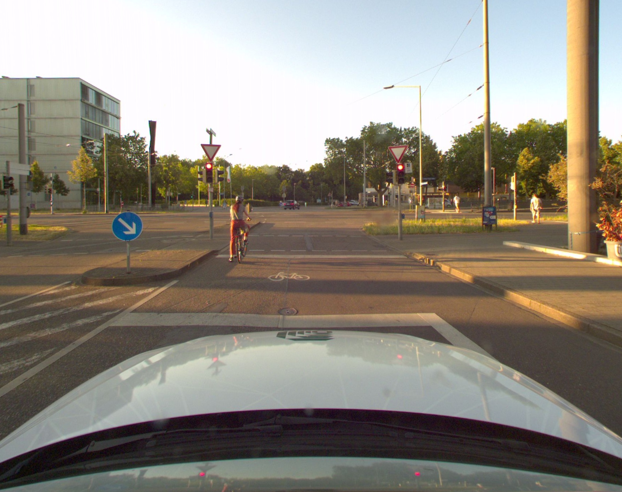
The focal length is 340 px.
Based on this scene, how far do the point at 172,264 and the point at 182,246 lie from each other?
14.3 feet

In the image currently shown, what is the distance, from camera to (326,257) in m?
9.86

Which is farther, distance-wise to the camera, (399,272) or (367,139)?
(367,139)

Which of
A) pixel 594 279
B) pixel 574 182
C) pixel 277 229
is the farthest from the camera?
pixel 277 229

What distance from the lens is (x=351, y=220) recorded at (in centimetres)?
2676

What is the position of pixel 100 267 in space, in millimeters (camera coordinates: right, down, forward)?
(-4727, 453, 7622)

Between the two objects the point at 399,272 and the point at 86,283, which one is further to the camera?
the point at 399,272

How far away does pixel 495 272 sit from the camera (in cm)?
713

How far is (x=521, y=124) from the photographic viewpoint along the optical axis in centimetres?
6458

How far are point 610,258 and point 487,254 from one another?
8.19 feet

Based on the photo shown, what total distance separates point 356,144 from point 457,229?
5153cm

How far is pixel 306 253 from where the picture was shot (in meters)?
10.6

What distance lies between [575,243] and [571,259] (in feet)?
5.18

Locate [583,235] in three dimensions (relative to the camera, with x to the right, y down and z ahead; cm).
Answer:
(735, -32, 953)

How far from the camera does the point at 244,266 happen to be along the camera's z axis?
8.50 m

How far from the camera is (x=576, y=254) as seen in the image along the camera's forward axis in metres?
8.93

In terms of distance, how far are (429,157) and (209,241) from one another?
51911mm

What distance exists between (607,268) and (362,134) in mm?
63060

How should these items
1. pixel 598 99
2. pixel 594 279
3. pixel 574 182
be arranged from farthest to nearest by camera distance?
1. pixel 598 99
2. pixel 574 182
3. pixel 594 279

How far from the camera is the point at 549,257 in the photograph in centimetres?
894

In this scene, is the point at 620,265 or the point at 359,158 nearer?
the point at 620,265

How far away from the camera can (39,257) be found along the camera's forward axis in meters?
10.8

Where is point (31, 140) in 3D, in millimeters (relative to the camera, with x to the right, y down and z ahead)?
(-56136, -20846, 64501)
